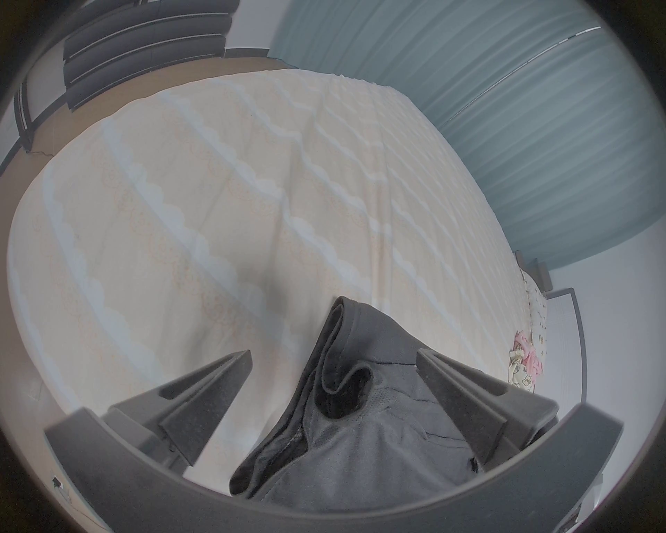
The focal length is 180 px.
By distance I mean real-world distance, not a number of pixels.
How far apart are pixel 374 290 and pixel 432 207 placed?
0.791ft

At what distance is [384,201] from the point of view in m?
0.217

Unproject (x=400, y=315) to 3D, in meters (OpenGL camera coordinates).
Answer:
(0.073, -0.052, -0.181)

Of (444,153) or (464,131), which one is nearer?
(444,153)

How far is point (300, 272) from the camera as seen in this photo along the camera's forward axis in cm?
14.1

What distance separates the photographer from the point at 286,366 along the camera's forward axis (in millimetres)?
113

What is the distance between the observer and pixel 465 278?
0.983 feet

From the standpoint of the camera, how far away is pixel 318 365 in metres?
0.118

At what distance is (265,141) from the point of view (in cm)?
16.2

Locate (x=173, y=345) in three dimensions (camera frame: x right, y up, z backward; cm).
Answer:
(-9.6, -4.7, -8.2)

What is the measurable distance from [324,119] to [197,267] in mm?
270

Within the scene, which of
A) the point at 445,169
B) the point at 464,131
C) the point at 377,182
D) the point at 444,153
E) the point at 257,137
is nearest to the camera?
the point at 257,137

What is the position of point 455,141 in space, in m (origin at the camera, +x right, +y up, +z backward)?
(0.889, 0.901, -0.969)

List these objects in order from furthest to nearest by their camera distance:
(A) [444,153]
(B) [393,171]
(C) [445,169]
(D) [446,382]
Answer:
(A) [444,153] > (C) [445,169] > (B) [393,171] > (D) [446,382]

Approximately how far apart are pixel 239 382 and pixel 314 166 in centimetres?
20.8

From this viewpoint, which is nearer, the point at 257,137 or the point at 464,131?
the point at 257,137

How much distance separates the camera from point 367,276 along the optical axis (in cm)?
17.2

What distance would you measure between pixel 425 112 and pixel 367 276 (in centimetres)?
147.3

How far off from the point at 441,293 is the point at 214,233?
11.03 inches

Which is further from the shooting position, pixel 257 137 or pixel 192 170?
pixel 257 137

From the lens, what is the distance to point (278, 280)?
13.0 centimetres

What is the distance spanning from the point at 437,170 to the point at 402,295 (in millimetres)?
425

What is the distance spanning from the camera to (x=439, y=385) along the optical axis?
65mm
